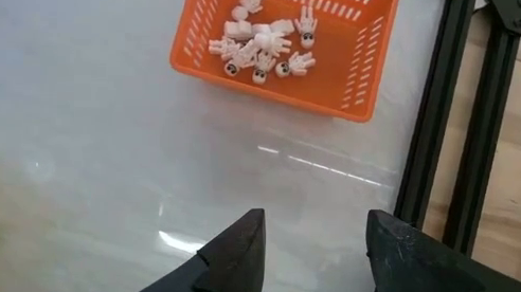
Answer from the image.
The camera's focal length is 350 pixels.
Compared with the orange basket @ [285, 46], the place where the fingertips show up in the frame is lower.
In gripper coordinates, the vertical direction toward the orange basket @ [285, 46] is up.
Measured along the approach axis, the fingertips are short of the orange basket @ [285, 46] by 8.5 inches.
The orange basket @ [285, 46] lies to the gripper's left.
